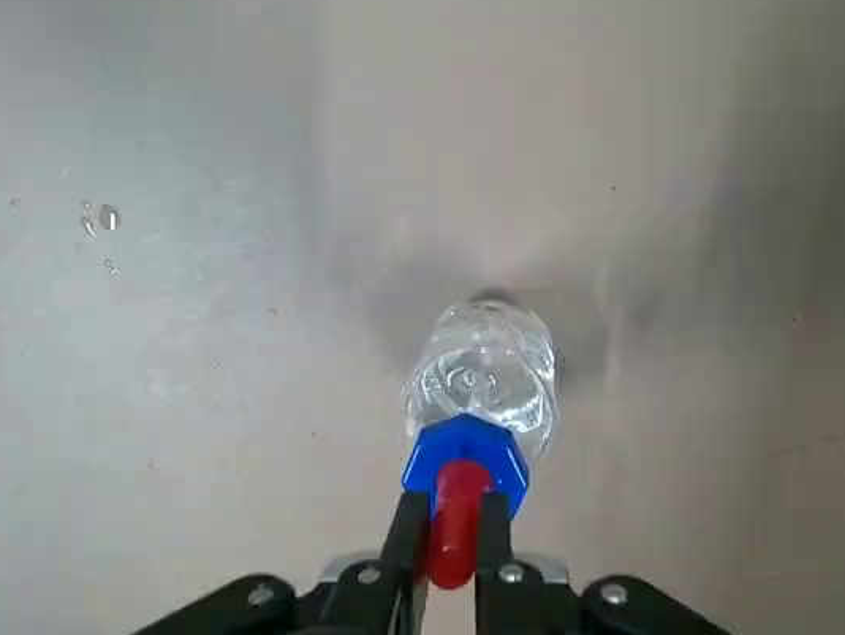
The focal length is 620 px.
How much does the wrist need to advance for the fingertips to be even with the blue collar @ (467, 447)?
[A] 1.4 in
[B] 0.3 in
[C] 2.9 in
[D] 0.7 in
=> D
